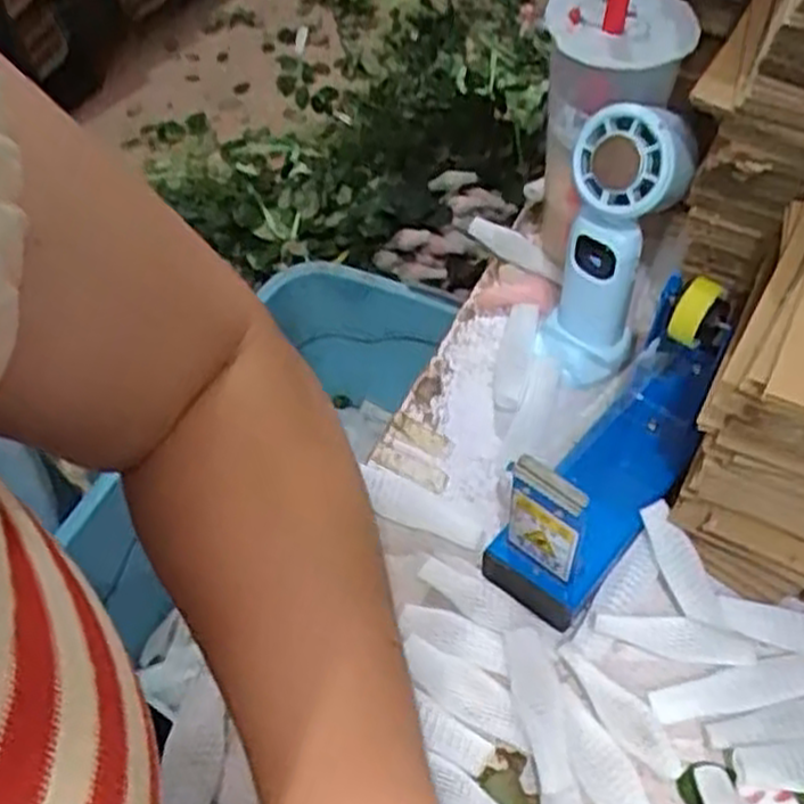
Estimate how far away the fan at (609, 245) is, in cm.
56.7
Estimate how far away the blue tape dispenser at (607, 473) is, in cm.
51.3
